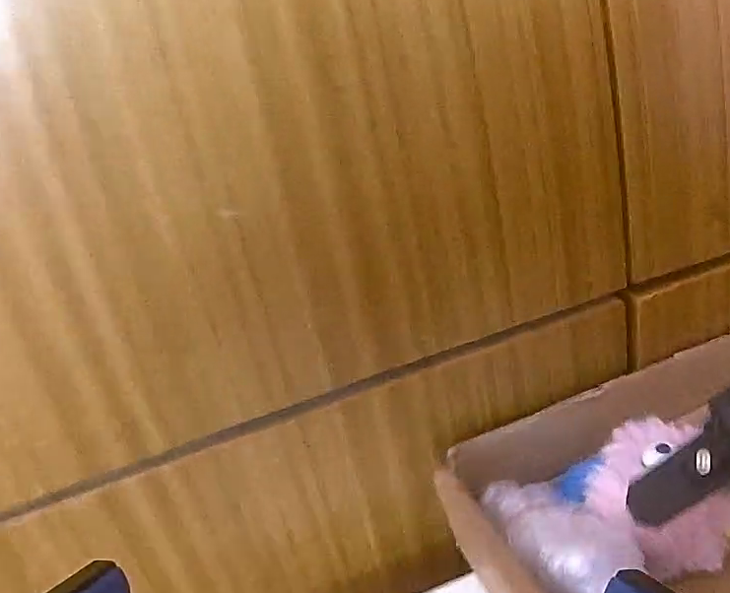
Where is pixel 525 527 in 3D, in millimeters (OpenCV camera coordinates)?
(54, 76, 235)

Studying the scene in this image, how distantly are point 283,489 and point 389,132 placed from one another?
13.1cm

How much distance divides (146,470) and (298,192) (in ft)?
0.358

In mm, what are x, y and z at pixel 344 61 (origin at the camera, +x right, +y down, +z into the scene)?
(-6, -68, 207)

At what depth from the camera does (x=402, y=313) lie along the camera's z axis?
9.61 inches

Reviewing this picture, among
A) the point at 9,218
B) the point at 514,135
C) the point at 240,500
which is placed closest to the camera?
the point at 9,218

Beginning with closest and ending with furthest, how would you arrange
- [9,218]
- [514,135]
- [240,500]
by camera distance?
[9,218], [514,135], [240,500]

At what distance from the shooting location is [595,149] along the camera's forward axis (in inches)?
9.28

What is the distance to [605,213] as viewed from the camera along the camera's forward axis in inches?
9.71

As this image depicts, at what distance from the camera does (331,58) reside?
0.674 feet

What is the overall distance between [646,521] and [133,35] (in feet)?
0.696

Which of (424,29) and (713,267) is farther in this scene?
(713,267)

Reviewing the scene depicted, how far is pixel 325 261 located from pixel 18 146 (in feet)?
0.327

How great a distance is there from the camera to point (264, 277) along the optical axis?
22.8 cm

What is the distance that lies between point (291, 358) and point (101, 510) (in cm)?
8.9

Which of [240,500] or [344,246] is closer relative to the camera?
[344,246]

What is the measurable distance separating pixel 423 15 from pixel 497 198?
0.064 m

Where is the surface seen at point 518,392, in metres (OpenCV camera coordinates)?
(0.057, 0.035, 0.269)

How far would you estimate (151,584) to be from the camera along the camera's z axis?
0.864 feet

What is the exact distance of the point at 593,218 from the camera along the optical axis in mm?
246

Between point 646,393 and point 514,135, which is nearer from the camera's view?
point 514,135

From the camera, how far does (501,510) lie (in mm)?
248

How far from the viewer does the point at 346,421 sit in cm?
25.6
